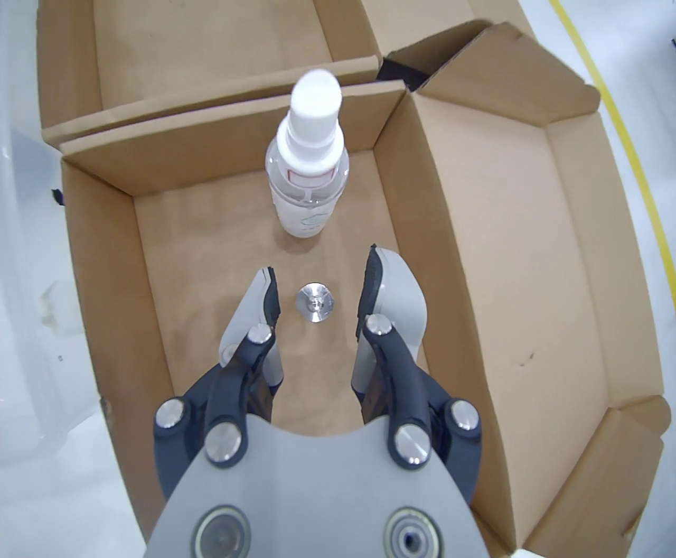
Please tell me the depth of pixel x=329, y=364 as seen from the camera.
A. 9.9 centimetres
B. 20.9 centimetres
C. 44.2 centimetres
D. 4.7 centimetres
B

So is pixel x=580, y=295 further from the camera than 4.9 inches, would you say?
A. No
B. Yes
B

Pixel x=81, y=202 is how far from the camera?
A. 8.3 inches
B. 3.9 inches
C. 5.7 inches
C

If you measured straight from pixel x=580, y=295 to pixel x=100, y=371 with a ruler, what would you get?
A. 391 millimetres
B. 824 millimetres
A

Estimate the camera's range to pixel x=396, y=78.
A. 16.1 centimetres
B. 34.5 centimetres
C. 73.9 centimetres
A

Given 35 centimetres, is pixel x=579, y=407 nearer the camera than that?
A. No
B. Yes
B

